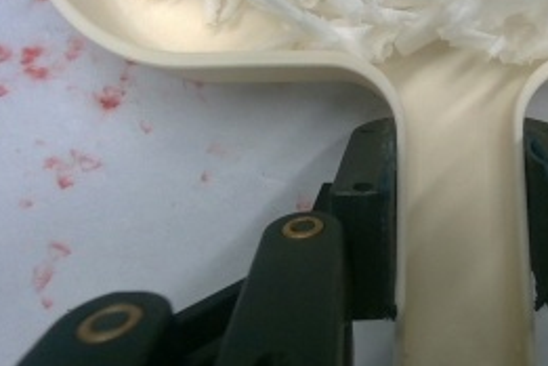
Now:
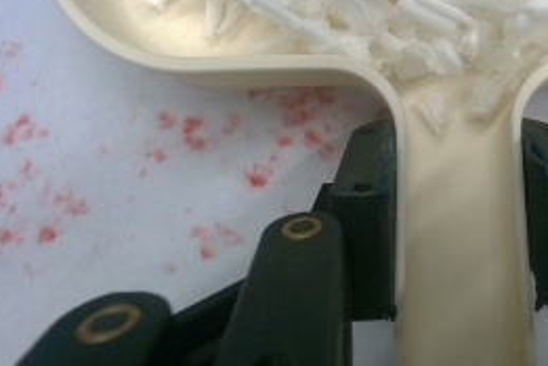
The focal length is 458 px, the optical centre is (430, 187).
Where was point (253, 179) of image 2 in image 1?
[105, 103]
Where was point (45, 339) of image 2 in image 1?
on the gripper
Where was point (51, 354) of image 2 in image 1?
on the gripper
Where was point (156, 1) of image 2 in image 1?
moved
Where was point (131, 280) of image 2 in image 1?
out of view
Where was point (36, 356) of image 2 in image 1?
on the gripper
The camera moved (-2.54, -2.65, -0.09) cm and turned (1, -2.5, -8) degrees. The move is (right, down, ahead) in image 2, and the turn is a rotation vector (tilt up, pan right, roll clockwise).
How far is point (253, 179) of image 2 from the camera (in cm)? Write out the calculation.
In image 1: (105, 103)
Lens distortion: small
Without the rotation = (105, 103) rotated by (-1, 2.5, 8) degrees = (149, 72)
Parallax in y = 72 − 179 = -107 px
Pixels from centre = 72 − 187 = -115 px
Depth = (focal length × move down − pixels from centre × move ahead) ÷ parallax = (458 × (-2.65) − (-115) × (-0.09)) ÷ (-107) = (-1213.7 − 10.35) ÷ (-107) = -1224.05 ÷ (-107) = 11.4 cm
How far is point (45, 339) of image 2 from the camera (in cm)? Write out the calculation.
In image 1: it moves with the camera, so can't triangulate
Depth by eye ≈ 4.7 cm
